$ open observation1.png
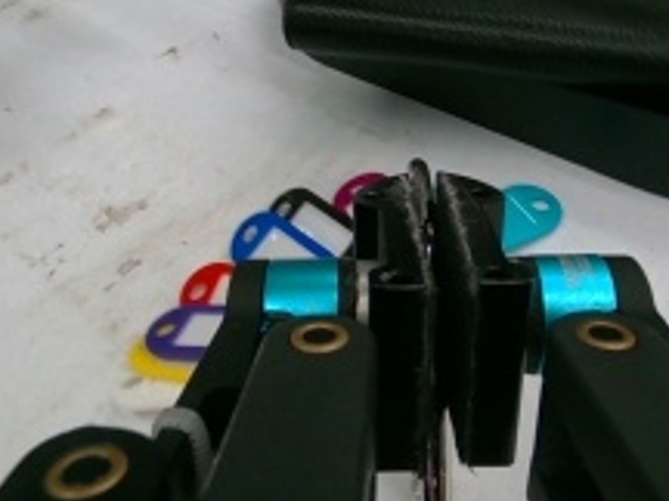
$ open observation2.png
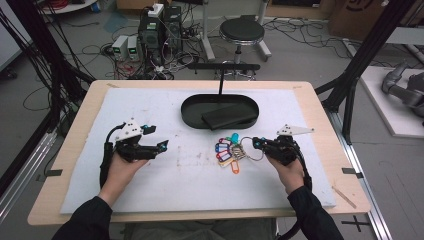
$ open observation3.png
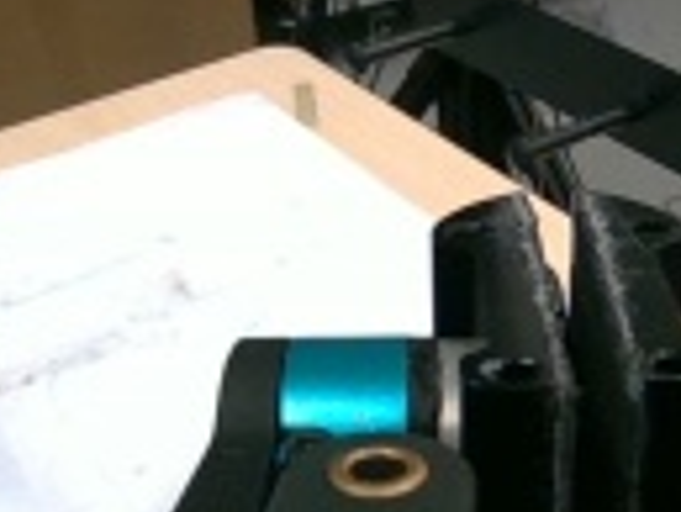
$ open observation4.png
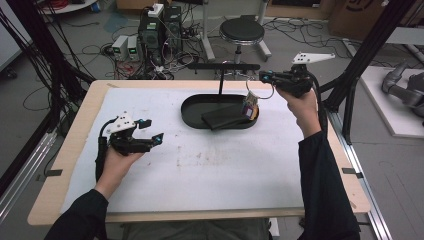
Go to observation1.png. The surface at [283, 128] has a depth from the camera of 0.275m.
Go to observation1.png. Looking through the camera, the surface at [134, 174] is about 0.276m away.
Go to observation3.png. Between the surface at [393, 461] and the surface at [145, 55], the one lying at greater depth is the surface at [145, 55].
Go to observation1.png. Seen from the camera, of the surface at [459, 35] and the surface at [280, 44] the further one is the surface at [280, 44].
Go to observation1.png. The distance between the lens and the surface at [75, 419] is 0.199m.
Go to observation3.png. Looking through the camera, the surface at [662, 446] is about 0.081m away.
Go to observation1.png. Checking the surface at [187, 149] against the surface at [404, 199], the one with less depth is the surface at [404, 199].
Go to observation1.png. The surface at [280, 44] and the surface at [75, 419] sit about 0.196m from each other.
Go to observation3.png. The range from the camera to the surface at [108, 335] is 0.533m.
